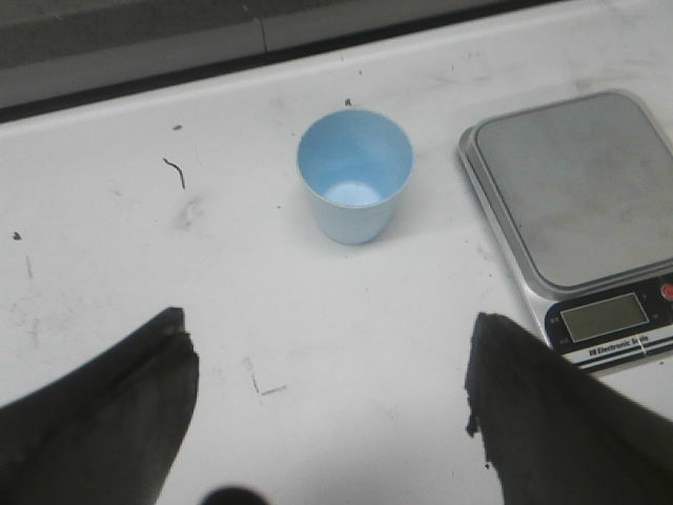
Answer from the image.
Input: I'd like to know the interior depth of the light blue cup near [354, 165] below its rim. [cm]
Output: 7.5
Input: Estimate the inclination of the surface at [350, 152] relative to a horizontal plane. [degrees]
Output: 82
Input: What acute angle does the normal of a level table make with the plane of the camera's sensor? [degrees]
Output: 67
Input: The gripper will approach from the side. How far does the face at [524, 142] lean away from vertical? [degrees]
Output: 87
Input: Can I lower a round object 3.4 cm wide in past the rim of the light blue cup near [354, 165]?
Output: yes
